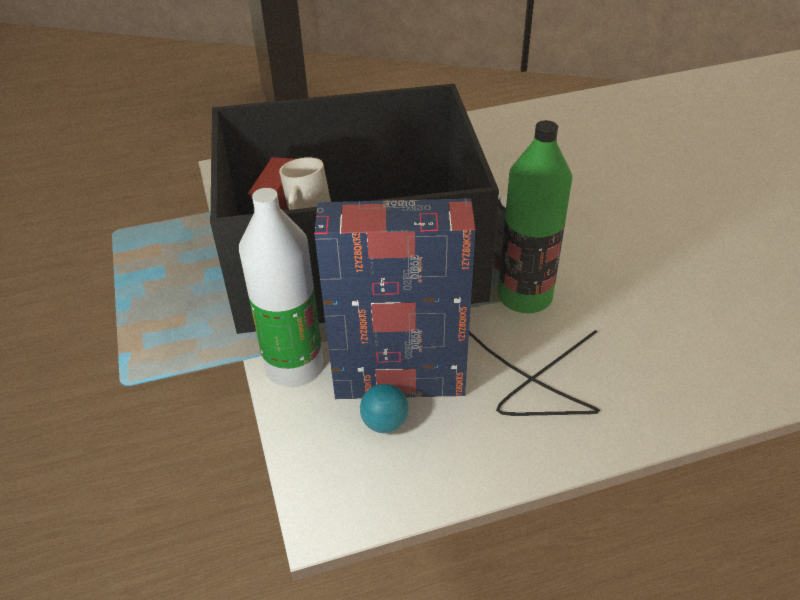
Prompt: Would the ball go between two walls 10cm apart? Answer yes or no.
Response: Yes.

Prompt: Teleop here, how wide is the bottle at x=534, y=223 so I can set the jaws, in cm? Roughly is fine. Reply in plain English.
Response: The bottle at x=534, y=223: about 8cm.

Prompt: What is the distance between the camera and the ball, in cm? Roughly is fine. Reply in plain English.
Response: 104cm from the camera.

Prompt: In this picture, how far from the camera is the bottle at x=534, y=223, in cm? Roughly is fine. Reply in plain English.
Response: I'd say 112cm.

